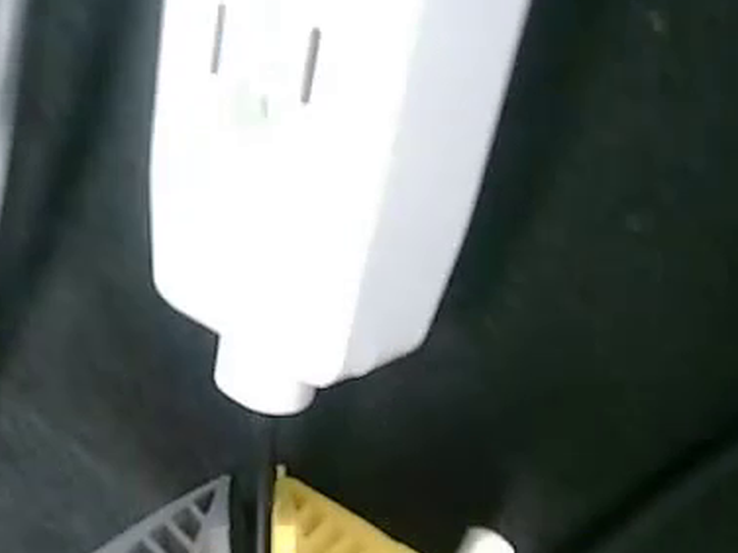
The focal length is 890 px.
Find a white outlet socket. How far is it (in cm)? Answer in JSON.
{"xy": [332, 124], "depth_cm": 8.0}
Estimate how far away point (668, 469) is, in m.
0.11
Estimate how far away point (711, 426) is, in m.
0.10
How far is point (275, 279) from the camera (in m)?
0.09
